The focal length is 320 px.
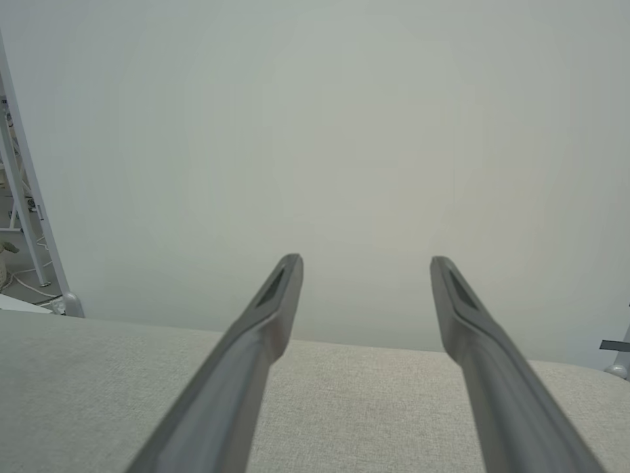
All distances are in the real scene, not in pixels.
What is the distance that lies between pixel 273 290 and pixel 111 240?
2.478ft

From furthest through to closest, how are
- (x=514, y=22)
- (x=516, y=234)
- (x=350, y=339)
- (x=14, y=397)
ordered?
(x=350, y=339), (x=516, y=234), (x=514, y=22), (x=14, y=397)

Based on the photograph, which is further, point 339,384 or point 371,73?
point 371,73

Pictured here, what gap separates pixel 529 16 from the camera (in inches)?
15.46

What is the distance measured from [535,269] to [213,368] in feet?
1.906

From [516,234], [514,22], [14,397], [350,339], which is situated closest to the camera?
[14,397]

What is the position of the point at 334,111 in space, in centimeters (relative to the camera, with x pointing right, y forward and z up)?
(3.1, 50.7, 19.7)

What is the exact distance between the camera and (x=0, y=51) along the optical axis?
0.642 meters

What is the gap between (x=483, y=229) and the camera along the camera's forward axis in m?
0.502

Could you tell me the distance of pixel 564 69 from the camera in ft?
1.310

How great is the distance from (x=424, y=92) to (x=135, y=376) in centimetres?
52.2

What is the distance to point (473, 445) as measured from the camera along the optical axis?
27.5 centimetres

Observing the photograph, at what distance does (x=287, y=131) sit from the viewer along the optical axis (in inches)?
21.21

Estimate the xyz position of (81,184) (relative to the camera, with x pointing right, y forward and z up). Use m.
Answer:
(-0.467, 0.696, 0.105)

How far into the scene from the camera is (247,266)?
2.141 ft

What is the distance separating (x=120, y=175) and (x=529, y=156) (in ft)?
2.385

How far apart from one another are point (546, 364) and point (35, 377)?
0.617m

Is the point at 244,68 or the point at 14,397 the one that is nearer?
the point at 14,397

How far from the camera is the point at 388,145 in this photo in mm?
502

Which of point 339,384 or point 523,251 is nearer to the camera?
point 339,384

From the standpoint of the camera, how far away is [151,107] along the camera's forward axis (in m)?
0.593

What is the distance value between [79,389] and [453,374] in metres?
0.411

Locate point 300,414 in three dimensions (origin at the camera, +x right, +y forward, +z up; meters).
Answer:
(-0.014, 0.318, -0.173)
